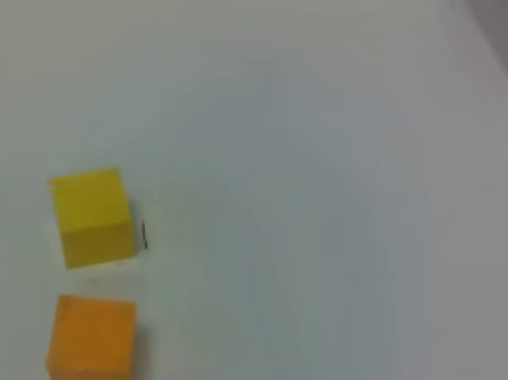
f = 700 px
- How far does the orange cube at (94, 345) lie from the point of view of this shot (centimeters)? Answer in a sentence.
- Relative to the camera, the orange cube at (94, 345) sits at a depth of 35.0 centimeters.
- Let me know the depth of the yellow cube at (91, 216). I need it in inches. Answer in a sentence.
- Along the camera's viewing axis, the yellow cube at (91, 216) is 15.4 inches out.
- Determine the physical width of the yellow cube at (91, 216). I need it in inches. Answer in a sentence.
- Edge to edge, the yellow cube at (91, 216) spans 1.6 inches.
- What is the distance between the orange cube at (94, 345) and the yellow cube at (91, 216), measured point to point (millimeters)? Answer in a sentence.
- Between the orange cube at (94, 345) and the yellow cube at (91, 216), the distance is 80 millimeters.
